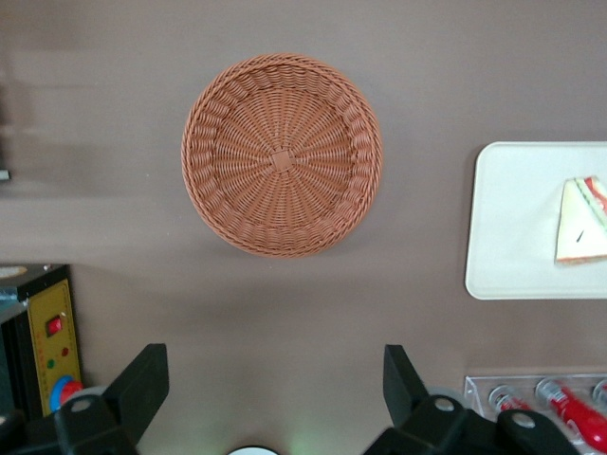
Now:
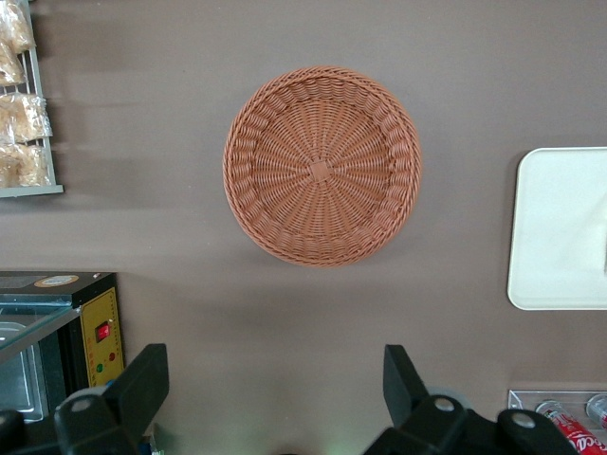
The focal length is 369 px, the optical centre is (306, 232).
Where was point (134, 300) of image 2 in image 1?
[89, 292]
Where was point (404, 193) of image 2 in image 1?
[365, 184]
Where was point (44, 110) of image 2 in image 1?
out of view
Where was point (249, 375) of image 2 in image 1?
[211, 368]
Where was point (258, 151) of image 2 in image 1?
[219, 139]
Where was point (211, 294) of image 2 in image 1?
[171, 286]
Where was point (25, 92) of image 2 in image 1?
out of view
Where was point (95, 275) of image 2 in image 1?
[45, 267]
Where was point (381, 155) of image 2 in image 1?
[344, 146]
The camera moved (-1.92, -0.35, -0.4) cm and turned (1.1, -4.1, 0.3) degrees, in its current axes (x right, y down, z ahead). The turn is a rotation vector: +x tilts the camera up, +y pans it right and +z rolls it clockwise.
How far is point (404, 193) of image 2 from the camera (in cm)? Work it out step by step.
Same point in image 1: (365, 184)
Lens distortion: small
Without the rotation = (365, 184) rotated by (-1.1, 4.1, -0.3) degrees = (392, 190)
Disparity in x = 392 - 404 = -12 px
Pixels from centre = 392 - 306 = 86 px
Depth = (focal length * move right - pixels from centre * move ahead) / disparity = (369 * (-1.92) - 86 * (-0.4)) / (-12) = (-708.48 - (-34.4)) / (-12) = -674.08 / (-12) = 56.2 cm
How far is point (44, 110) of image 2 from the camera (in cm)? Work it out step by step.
Same point in image 1: out of view, so can't triangulate
Depth by eye ≈ 57.4 cm
